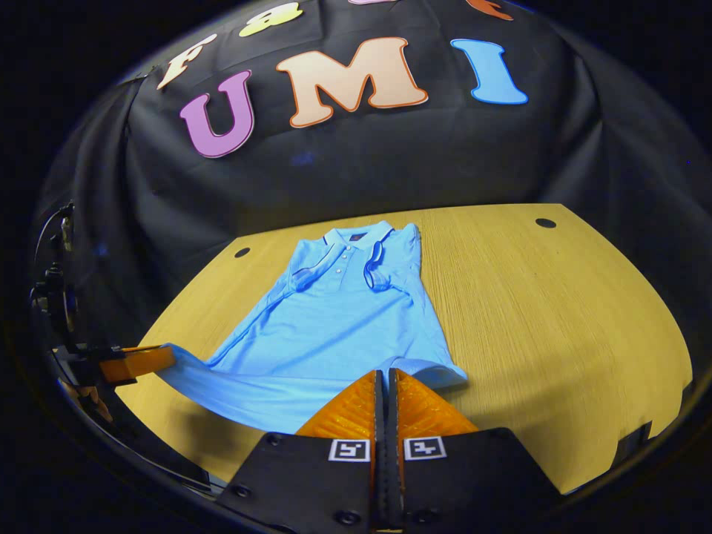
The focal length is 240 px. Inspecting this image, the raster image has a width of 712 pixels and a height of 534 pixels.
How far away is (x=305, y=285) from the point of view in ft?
1.477

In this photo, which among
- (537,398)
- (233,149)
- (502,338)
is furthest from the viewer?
(233,149)

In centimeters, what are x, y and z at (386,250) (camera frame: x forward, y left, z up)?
(49.3, -6.4, 4.0)

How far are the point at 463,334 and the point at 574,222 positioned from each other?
51.3 cm

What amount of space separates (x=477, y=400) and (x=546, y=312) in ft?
0.593

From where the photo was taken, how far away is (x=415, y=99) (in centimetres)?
43.8

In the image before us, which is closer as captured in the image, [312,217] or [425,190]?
[425,190]

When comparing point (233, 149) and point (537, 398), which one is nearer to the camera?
point (537, 398)

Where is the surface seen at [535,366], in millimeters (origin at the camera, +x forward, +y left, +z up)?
(195, -208, -134)

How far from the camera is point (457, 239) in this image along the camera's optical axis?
0.473 meters

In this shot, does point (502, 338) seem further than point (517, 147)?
No

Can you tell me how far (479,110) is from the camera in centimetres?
42.1

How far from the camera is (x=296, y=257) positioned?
55.0cm

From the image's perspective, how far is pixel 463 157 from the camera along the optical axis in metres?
0.521

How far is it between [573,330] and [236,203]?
0.904 m

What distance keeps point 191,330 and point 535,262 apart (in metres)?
0.719

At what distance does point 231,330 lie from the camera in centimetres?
39.0

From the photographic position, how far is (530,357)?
0.207 metres

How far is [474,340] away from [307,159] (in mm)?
613

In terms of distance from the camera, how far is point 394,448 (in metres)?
0.063

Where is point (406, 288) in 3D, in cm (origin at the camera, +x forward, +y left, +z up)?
(36.3, -7.8, -3.9)

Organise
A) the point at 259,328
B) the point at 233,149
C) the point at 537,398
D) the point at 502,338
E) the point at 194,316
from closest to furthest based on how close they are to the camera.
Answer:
the point at 537,398, the point at 502,338, the point at 259,328, the point at 194,316, the point at 233,149

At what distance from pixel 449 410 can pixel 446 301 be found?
10.34 inches
